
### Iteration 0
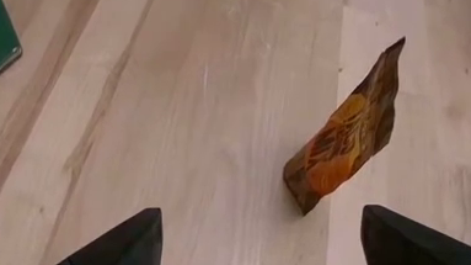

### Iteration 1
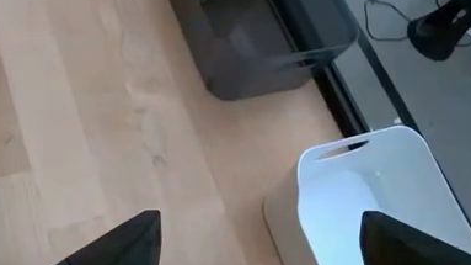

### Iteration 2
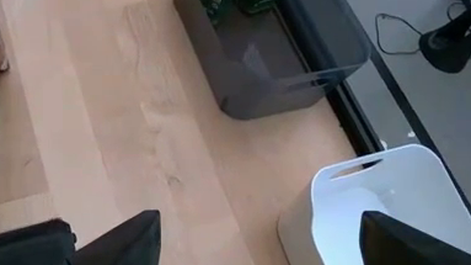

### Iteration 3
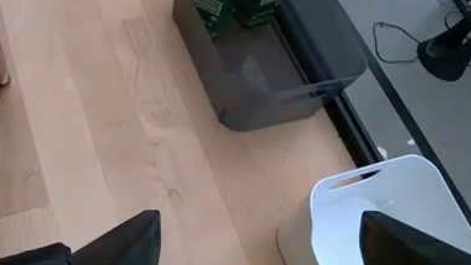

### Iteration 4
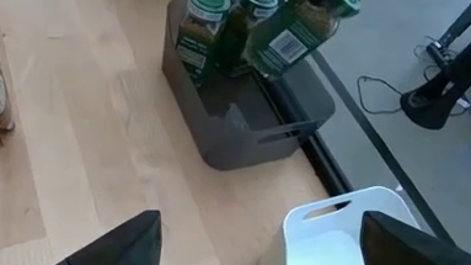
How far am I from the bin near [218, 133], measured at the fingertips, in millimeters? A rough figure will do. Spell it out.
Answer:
two hundred ninety-four millimetres
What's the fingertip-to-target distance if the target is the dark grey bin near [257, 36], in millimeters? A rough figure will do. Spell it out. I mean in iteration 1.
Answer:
three hundred sixty-five millimetres
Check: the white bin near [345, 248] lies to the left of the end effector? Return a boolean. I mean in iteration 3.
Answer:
false
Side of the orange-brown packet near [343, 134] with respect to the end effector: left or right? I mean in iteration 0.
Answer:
right
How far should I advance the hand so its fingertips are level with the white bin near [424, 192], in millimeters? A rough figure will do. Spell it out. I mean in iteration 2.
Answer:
two hundred eighteen millimetres
